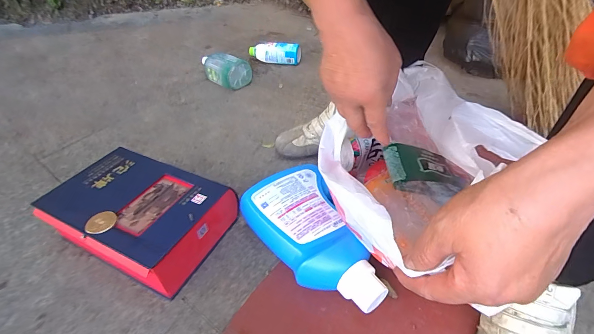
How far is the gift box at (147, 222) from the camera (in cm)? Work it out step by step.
Edges: (32, 203), (237, 216)
Real size ≈ 37.4 cm
Size in pixels = √((237 - 32)² + (216 - 203)²) = 205 px
Focal length ≈ 310 px
Depth = focal length · real size / size in pixels = 310 · 37.4 / 205 = 56.6 cm
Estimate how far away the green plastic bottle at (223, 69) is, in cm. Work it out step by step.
Edges: (201, 61), (252, 78)
Real size ≈ 18.0 cm
Size in pixels = √((252 - 201)² + (78 - 61)²) = 54 px
Depth = focal length · real size / size in pixels = 310 · 18.0 / 54 = 103.3 cm
